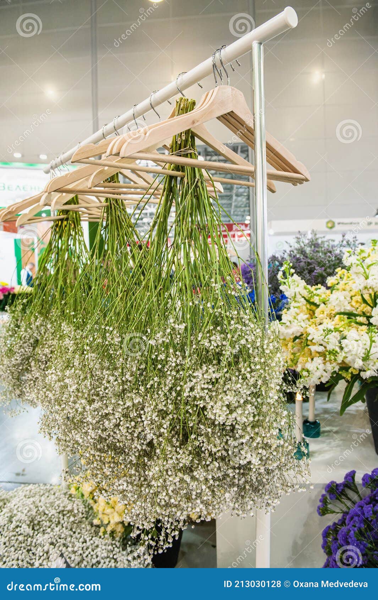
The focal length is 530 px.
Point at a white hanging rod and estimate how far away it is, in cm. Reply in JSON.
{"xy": [189, 78], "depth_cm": 120.3}
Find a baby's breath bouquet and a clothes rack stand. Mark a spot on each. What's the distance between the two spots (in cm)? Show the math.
Baby's breath bouquet: at (173, 371), depth ≈ 103.4 cm
Clothes rack stand: at (262, 221), depth ≈ 114.0 cm
Gap in the image plane ≈ 36.2 cm
Depth gap = 114.0 - 103.4 = 10.6 cm
Straight-line distance = √(gap in the image plane² + depth gap²) = √(36.2² + 10.6²) = 37.7 cm
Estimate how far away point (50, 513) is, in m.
1.848
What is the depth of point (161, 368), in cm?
105.8
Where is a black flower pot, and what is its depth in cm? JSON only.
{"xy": [168, 555], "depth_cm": 169.2}
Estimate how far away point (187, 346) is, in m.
1.035
